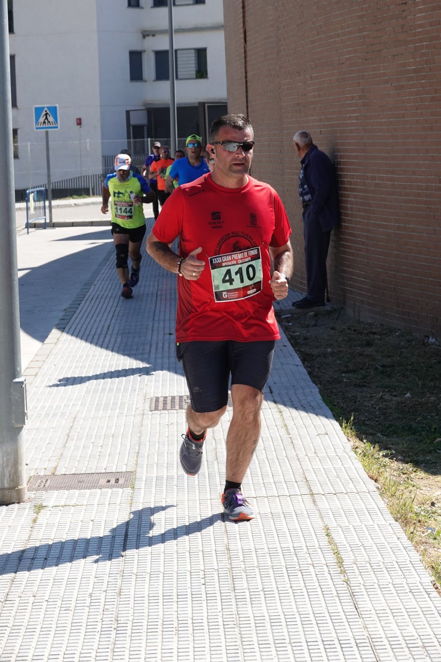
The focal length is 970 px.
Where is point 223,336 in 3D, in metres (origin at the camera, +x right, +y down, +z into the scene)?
(0.02, 0.03, 4.96)

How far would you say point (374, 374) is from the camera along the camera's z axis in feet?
27.6

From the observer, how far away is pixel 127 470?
588 cm

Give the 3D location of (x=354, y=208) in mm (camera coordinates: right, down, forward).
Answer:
(1480, -1351, 10703)

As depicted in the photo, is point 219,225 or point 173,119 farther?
point 173,119

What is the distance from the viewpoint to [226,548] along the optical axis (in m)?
4.68

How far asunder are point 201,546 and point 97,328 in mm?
6317

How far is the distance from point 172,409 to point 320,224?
15.2 feet

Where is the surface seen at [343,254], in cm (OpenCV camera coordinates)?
(142, -88, 1116)

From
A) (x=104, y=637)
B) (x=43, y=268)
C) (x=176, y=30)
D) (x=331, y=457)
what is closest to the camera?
(x=104, y=637)

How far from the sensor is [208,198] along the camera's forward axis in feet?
16.2

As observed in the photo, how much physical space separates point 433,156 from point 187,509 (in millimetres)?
4861

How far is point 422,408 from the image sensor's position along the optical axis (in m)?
7.30

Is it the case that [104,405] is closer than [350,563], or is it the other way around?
[350,563]

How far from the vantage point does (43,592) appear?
429 cm

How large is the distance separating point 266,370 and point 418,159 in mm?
4711

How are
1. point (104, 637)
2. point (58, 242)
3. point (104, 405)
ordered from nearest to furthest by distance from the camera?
point (104, 637), point (104, 405), point (58, 242)

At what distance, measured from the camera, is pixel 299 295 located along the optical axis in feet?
42.3

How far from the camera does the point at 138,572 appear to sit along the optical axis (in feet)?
14.6

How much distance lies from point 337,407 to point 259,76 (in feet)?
27.3

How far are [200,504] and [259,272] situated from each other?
52.2 inches

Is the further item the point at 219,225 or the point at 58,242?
the point at 58,242

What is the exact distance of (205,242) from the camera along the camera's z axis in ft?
16.1
